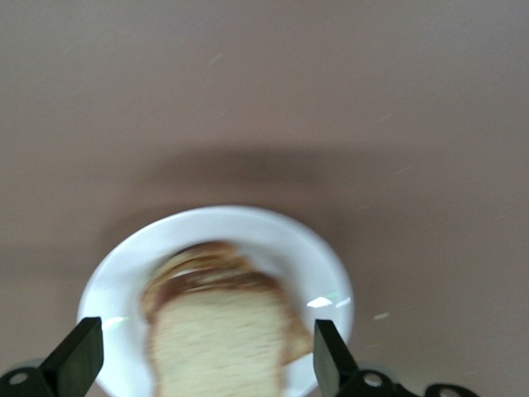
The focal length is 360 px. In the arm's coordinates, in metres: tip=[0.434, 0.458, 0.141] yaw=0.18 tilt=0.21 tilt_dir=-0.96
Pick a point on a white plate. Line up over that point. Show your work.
White plate: at (215, 234)
Going straight down, the gripper lands at: (206, 229)
Gap right in the image ≈ 0.007 m
Gap up in the image ≈ -0.006 m
Image right, in the arm's axes = (cos(yaw), sin(yaw)) = (cos(0.18), sin(0.18)) = (0.984, 0.179)
Image up, in the arm's axes = (-sin(yaw), cos(yaw)) = (-0.179, 0.984)
Move = gap right × image right + gap up × image up = 0.007 × (0.984, 0.179) + (-0.006) × (-0.179, 0.984) = (0.008, -0.005) m
New position = tip + move = (0.434, 0.458) + (0.008, -0.005) = (0.442, 0.453) m
Length of the move = √(0.008² + (-0.005)²) = 0.009 m
Lined up to begin with (within 0.02 m)? 0.009 < 0.02, so yes
